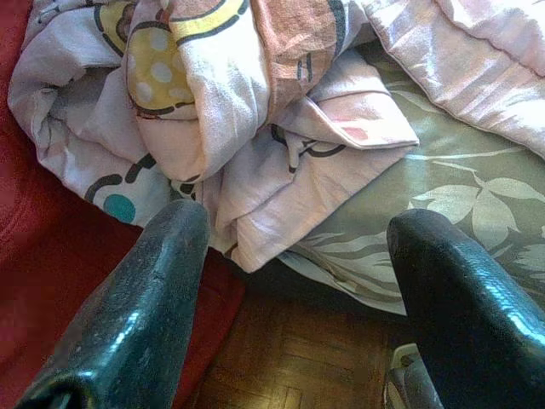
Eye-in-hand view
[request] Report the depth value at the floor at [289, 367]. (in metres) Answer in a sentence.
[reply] The floor at [289, 367] appears at a camera distance of 0.576 metres.
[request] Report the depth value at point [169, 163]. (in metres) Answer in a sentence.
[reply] Point [169, 163] appears at a camera distance of 0.235 metres.
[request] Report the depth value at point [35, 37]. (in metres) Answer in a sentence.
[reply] Point [35, 37] appears at a camera distance of 0.260 metres.
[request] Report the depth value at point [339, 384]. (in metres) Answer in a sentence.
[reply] Point [339, 384] appears at a camera distance of 0.556 metres.
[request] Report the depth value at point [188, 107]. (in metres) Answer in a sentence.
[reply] Point [188, 107] appears at a camera distance of 0.218 metres.
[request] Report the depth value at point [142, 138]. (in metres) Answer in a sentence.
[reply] Point [142, 138] appears at a camera distance of 0.246 metres.
